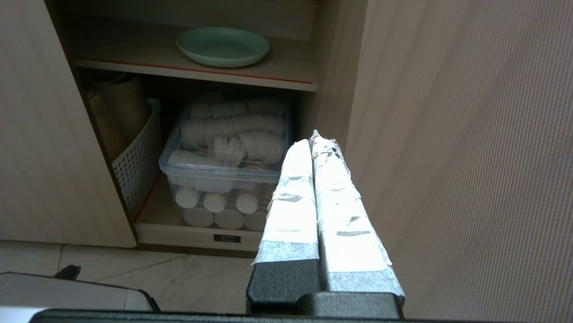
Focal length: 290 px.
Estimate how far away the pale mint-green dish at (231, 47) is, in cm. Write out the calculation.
Physical span ≈ 19.7 cm
Edges: (177, 45), (269, 50)
Span in the image = √((269 − 177)² + (50 − 45)²) = 92 px
Distance = focal length × physical span / span in the image = 290 × 19.7 / 92 = 62.1 cm
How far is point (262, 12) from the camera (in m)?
0.75
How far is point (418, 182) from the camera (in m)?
0.21
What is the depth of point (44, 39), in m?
0.41
